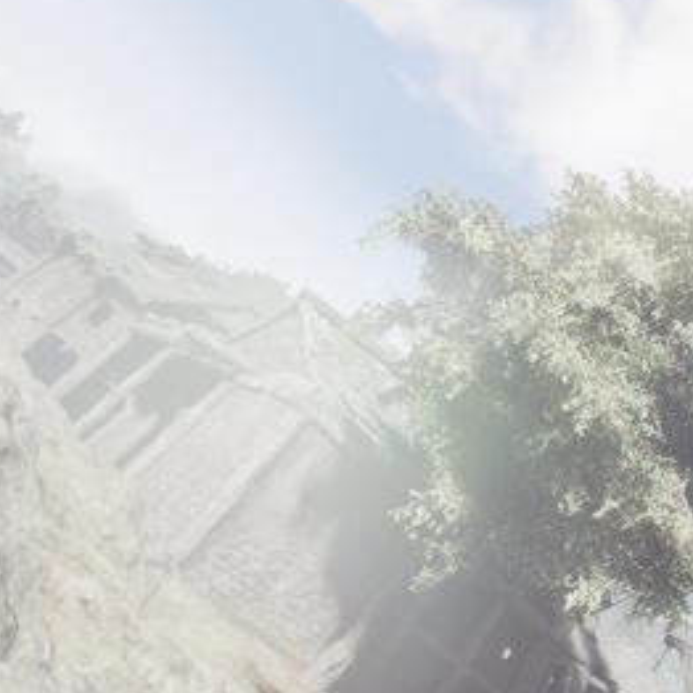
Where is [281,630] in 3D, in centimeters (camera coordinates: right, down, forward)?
(-131, 715, 2344)

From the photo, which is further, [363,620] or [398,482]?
[398,482]

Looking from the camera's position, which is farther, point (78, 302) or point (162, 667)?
point (78, 302)

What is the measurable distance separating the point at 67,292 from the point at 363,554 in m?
17.3

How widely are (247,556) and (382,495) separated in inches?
155

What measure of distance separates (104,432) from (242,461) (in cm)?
902

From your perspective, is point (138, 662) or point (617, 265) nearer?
point (138, 662)

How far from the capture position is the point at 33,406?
1862cm

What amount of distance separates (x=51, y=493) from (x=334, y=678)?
926 cm

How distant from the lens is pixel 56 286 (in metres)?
35.5

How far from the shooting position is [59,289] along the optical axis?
35401mm

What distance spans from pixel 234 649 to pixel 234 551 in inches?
509

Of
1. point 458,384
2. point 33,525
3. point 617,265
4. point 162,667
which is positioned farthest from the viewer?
point 617,265

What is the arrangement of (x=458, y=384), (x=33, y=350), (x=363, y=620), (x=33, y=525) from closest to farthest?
1. (x=33, y=525)
2. (x=458, y=384)
3. (x=363, y=620)
4. (x=33, y=350)

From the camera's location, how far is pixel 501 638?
88.8 feet

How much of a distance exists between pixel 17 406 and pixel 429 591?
14.0m

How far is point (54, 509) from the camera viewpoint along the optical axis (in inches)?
446

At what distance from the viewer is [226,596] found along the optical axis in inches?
891

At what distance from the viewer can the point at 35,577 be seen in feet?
32.5

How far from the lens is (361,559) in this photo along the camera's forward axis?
24348 millimetres

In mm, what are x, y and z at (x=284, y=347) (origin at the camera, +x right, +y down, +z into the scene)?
(-1582, -74, 26852)

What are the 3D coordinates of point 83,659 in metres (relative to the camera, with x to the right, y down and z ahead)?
(-2.40, 3.00, 9.43)

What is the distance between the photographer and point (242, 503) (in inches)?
890
